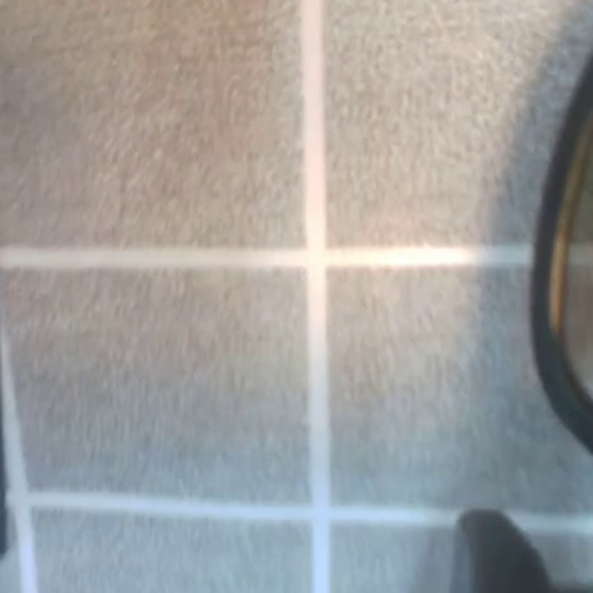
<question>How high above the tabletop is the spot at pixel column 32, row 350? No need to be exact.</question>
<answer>It's 0cm up.</answer>
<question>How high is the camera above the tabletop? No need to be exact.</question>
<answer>The camera is at 13cm.</answer>
